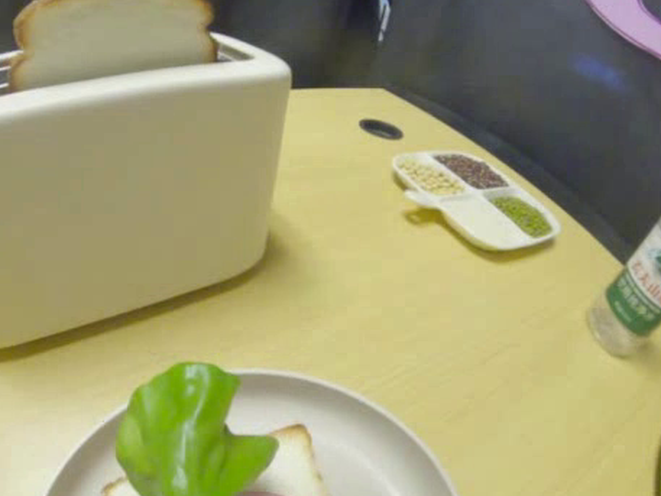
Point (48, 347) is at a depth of nine inches.
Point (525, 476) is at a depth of ten inches.
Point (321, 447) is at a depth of nine inches.
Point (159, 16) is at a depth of seven inches.
